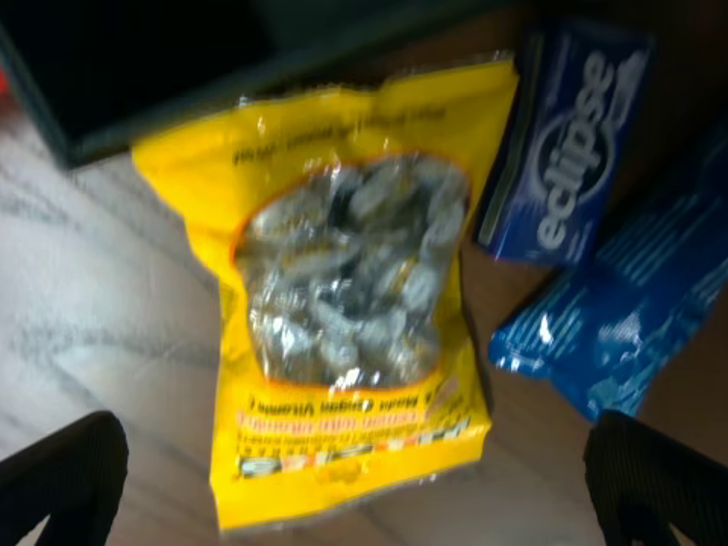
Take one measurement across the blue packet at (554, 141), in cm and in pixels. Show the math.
Physical size ≈ 3.8 cm
Endpoints: (509, 130), (618, 158)
Size in pixels = √((618 - 509)² + (158 - 130)²) = 113 px
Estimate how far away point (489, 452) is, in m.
0.222
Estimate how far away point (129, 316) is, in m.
0.177
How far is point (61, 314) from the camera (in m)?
0.174
